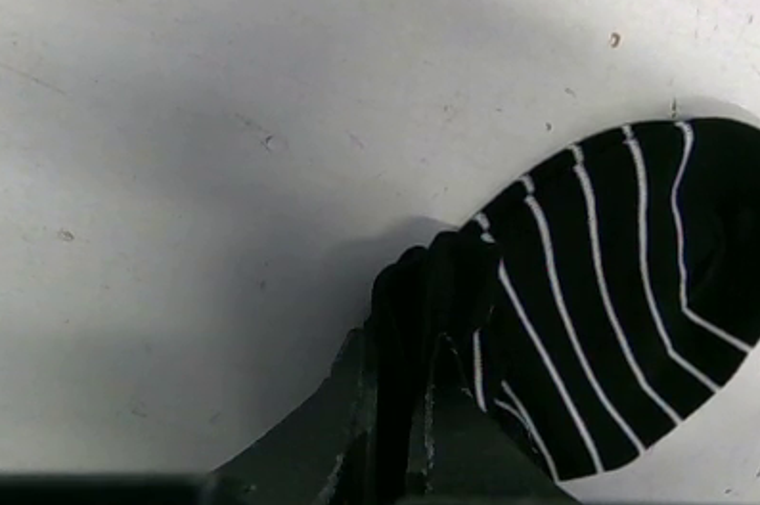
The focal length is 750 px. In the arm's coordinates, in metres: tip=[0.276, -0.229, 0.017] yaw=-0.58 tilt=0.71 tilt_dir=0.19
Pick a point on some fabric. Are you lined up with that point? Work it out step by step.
Fabric: at (657, 241)
Spot straight below the gripper: (387, 329)
Gap right in the image ≈ 0.067 m
Gap up in the image ≈ 0.009 m
Image right, in the arm's axes = (cos(yaw), sin(yaw)) = (cos(-0.58), sin(-0.58)) = (0.836, -0.548)
Image up, in the arm's axes = (-sin(yaw), cos(yaw)) = (0.548, 0.836)
Move = gap right · image right + gap up · image up = 0.067 · (0.836, -0.548) + 0.009 · (0.548, 0.836) = (0.061, -0.029) m
Goal = tip + move = (0.276, -0.229) + (0.061, -0.029) = (0.337, -0.258) m
Distance to move = √(0.061² + (-0.029)²) = 0.068 m
Lined up (within 0.02 m)? 0.068 ≥ 0.02, so no
